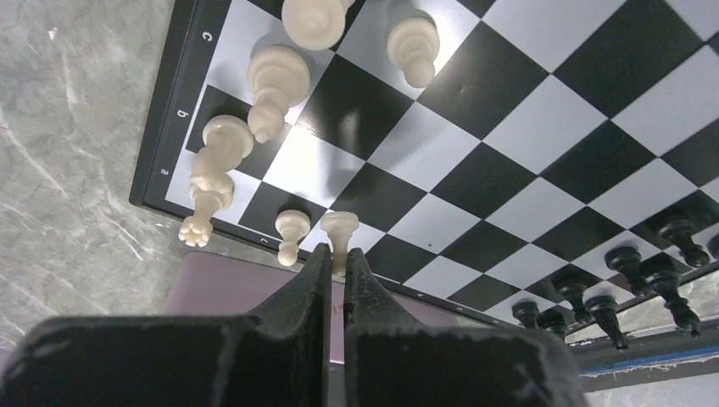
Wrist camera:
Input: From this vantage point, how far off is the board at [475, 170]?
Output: ~5.8 inches.
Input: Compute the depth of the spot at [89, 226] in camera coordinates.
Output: ~7.8 inches.
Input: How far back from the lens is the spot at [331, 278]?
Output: ~4.1 inches.
